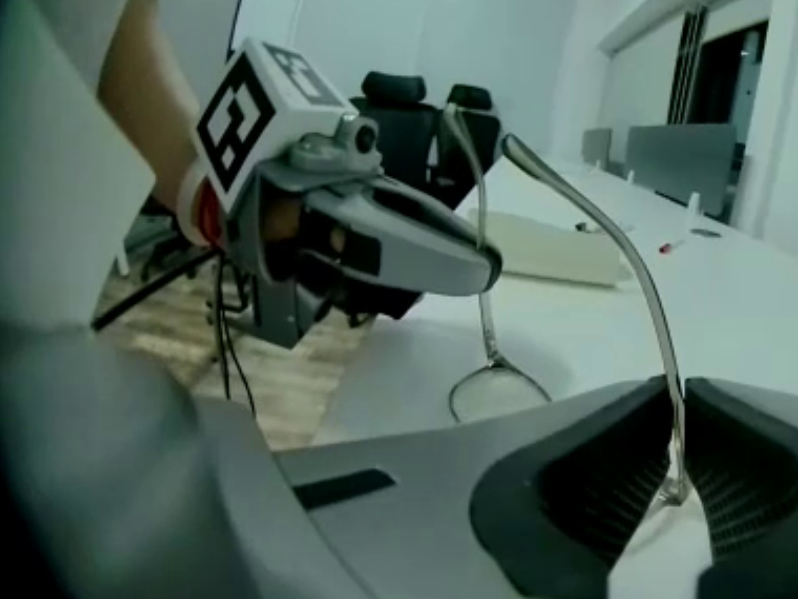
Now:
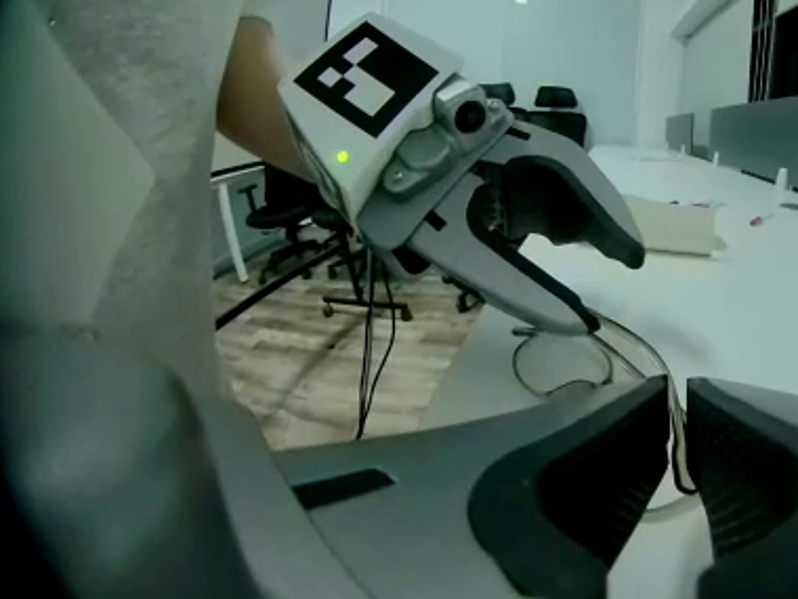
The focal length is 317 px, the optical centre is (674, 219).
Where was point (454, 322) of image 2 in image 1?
[345, 339]
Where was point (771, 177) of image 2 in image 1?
[684, 200]
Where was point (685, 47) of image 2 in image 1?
[611, 61]
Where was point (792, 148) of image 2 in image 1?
[706, 173]
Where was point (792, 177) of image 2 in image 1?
[704, 202]
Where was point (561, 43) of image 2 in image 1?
[484, 41]
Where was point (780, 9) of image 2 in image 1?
[707, 36]
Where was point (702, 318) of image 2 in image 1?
[602, 358]
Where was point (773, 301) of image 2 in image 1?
[678, 337]
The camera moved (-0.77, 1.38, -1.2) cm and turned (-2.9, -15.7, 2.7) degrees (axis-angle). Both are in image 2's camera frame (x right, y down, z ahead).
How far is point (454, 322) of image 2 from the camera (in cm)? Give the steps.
Same point in image 1: (345, 339)
Lens distortion: too large to triangulate
Estimated depth ≈ 127.5 cm
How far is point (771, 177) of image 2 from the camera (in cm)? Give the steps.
Same point in image 1: (684, 200)
Lens distortion: small
Without the rotation = (684, 200) rotated by (2.9, 15.7, -2.7) degrees = (773, 180)
Parallax in y = 180 − 177 = 3 px, too small to triangulate
Estimated depth ≈ 96.0 cm
